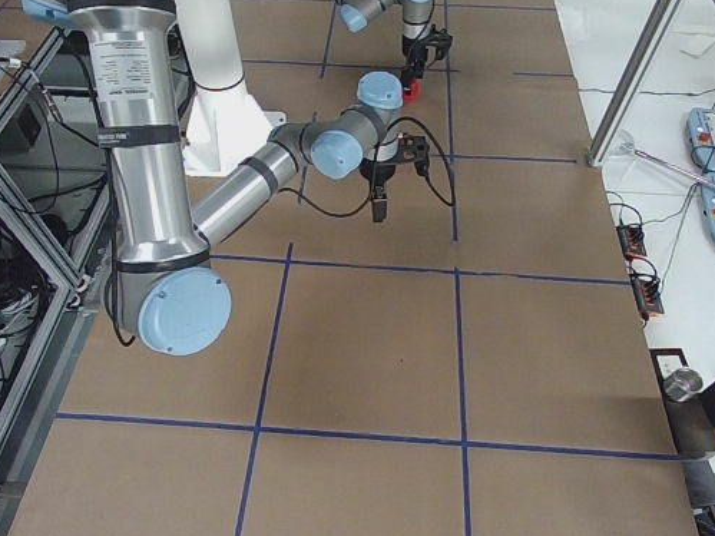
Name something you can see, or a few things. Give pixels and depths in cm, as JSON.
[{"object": "metal cup", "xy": [679, 384], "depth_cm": 108.5}]
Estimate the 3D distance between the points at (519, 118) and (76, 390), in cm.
135.1
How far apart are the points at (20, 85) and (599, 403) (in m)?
1.95
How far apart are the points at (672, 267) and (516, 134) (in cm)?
54.8
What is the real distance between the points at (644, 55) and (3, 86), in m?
1.83
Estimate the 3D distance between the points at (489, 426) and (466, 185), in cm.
65.4
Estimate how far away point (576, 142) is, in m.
1.50
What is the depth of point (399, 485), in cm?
96.4
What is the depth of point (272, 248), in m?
1.28
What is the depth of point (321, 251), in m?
1.27
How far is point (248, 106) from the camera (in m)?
1.36
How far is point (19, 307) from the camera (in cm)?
202.3
